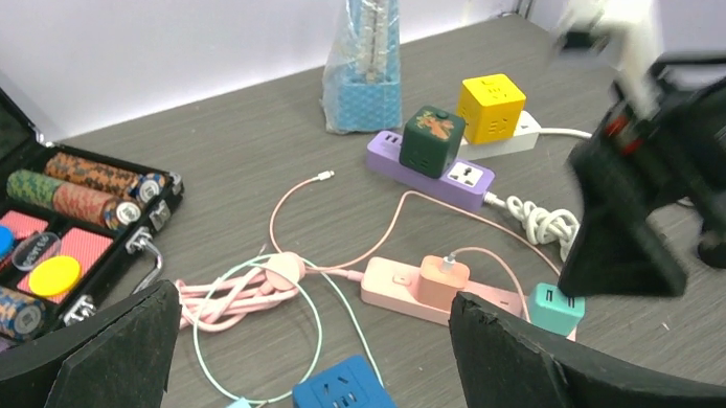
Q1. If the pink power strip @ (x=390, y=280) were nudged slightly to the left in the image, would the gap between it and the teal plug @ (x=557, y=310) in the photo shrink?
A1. No.

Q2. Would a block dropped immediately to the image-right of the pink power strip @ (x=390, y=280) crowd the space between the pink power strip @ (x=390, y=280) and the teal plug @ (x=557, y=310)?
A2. Yes.

